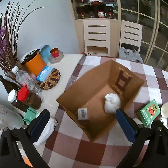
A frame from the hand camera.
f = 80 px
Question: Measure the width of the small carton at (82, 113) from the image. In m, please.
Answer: I'd estimate 0.033 m.

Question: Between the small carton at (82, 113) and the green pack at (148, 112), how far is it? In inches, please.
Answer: 11.0 in

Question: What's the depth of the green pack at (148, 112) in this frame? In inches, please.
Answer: I'd say 9.4 in.

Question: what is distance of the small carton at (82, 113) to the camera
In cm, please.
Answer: That's 24.2 cm.

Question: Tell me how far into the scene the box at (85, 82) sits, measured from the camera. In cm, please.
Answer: 25.7 cm, roughly.

